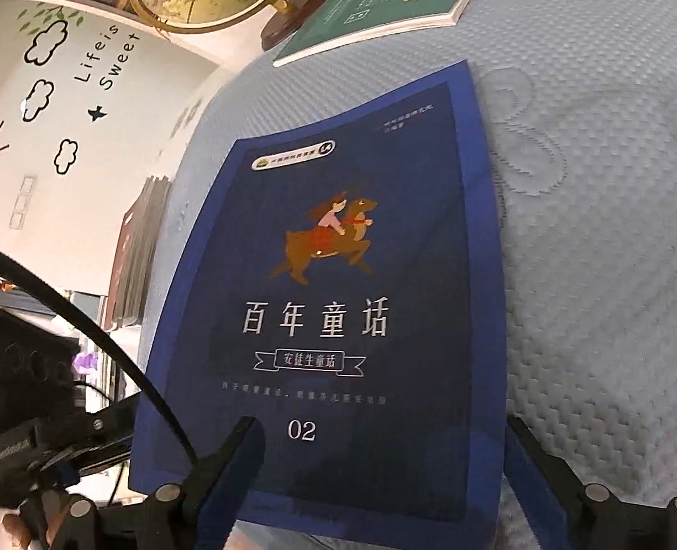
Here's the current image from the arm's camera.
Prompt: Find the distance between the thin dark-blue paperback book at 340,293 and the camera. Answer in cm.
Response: 15.2 cm.

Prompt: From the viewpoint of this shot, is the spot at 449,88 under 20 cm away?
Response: Yes.

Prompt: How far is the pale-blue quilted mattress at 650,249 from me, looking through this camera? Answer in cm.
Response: 7.8 cm.

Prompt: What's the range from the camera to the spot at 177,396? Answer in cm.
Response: 15.8 cm.

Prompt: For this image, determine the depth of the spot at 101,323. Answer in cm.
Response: 147.1 cm.

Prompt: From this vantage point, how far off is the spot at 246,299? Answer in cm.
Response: 17.3 cm.

